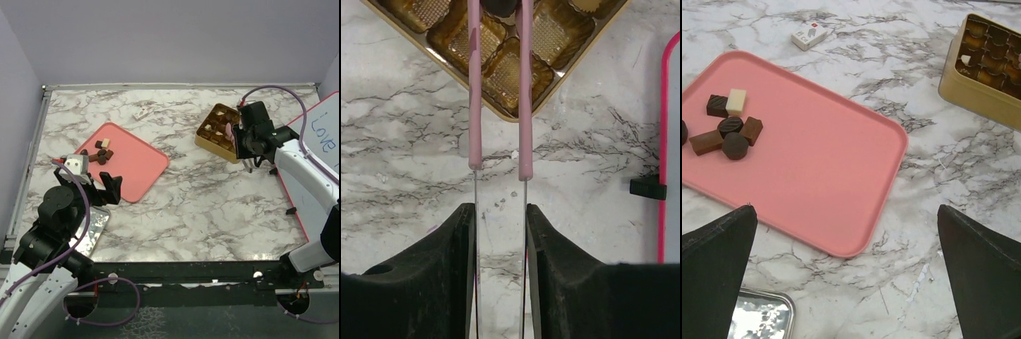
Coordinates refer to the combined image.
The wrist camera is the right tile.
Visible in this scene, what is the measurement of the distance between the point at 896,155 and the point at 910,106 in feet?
0.340

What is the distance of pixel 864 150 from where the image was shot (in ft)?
1.437

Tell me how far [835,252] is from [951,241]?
25.0 cm

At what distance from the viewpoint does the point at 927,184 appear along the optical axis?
434 mm

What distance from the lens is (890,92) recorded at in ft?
1.655

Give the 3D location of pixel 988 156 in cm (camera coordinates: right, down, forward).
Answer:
(22.0, -2.1, 48.1)

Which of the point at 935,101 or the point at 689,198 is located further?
the point at 935,101

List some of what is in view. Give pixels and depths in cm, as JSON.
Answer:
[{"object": "small white packet", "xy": [809, 35], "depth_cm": 50.8}]

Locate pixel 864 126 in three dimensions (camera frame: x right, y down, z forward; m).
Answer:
(0.020, -0.065, 0.457)

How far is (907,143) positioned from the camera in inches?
17.52

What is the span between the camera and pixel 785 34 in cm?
52.0

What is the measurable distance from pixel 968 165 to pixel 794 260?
29.1 cm

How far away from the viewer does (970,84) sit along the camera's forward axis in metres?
0.479

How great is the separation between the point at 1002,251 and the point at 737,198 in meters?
0.336

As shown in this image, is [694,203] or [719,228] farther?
[694,203]

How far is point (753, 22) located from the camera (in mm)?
520

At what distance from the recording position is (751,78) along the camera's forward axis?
45.9cm

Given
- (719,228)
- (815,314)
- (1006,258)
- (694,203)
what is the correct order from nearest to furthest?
(1006,258) → (719,228) → (815,314) → (694,203)
